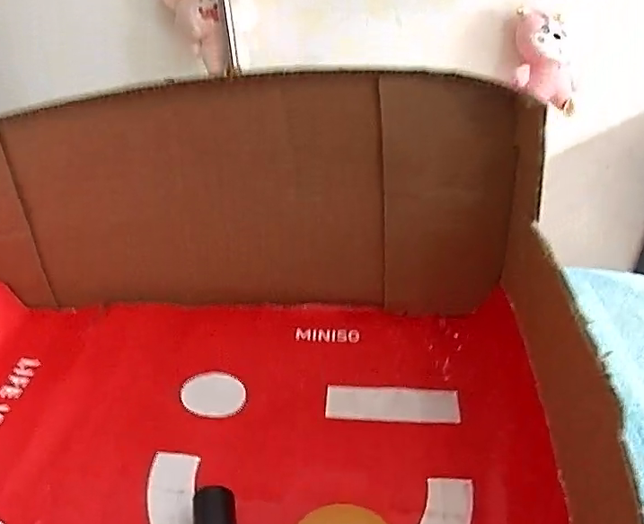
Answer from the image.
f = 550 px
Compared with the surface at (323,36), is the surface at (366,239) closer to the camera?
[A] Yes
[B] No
A
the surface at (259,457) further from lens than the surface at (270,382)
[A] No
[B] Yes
A
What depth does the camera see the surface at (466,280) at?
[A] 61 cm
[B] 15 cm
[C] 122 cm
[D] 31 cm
D
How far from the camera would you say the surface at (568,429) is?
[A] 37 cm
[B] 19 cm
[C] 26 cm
B
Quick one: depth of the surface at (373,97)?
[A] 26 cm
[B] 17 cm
A
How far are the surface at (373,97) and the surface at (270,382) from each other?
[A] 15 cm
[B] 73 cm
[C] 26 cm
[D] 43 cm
A
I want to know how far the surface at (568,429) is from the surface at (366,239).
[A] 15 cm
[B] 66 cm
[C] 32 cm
A
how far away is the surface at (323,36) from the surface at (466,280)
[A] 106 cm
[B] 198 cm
A
